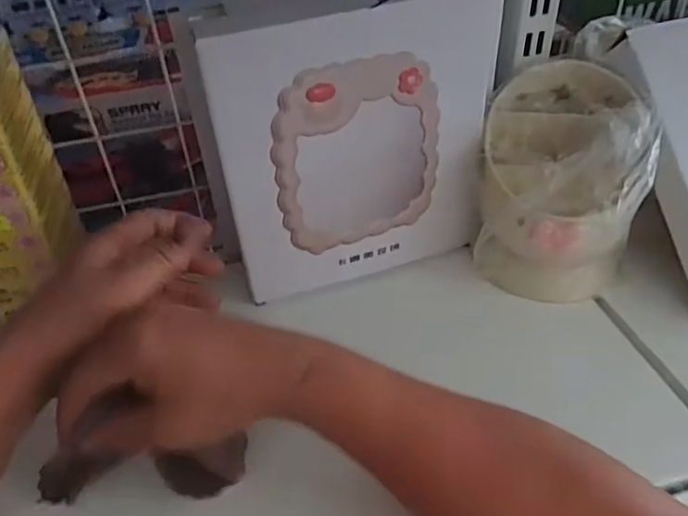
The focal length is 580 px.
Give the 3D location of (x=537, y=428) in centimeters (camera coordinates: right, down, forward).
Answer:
(9.2, 8.1, 28.2)

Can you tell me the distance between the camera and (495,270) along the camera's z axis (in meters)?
0.44

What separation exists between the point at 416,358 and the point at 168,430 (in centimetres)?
22.6

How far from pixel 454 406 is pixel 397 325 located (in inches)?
7.07

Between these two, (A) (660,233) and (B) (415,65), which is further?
(A) (660,233)

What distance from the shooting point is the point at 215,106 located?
1.110 feet

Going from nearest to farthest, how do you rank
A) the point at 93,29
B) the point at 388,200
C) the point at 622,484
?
1. the point at 622,484
2. the point at 388,200
3. the point at 93,29

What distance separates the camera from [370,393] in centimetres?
28.8

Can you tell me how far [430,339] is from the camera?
0.46 m

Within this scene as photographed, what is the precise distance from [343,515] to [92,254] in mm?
285

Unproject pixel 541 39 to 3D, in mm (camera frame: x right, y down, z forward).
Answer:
(149, -165, 437)

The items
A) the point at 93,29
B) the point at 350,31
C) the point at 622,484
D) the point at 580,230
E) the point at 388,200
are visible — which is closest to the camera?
the point at 622,484

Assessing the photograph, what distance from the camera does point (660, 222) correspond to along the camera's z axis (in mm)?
419

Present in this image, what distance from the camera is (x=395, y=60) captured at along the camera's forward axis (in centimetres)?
35.8

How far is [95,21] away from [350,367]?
42.5 centimetres

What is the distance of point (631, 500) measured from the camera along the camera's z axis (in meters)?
0.26

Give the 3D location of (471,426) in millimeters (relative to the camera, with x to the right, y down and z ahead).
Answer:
(61, 80, 283)

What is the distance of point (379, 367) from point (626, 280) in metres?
0.24

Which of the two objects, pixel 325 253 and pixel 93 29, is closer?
pixel 325 253

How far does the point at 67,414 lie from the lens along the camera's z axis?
0.29 meters

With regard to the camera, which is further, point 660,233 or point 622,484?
point 660,233

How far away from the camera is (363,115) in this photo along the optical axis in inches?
14.83

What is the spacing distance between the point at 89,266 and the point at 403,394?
182mm
